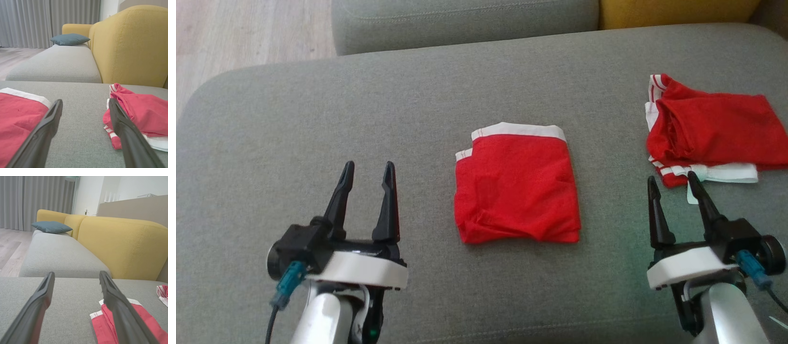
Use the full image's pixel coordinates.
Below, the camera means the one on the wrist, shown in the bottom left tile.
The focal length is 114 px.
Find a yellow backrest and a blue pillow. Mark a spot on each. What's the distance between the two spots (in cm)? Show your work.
Yellow backrest: at (125, 243), depth ≈ 70.4 cm
Blue pillow: at (51, 227), depth ≈ 164.8 cm
Offset across the image ≈ 78.4 cm
Depth offset = 164.8 − 70.4 = 94.4 cm
Distance = √(offset across the image² + depth offset²) = √(78.4² + 94.4²) = 122.7 cm
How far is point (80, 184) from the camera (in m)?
2.783
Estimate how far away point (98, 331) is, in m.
0.235
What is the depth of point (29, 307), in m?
0.069
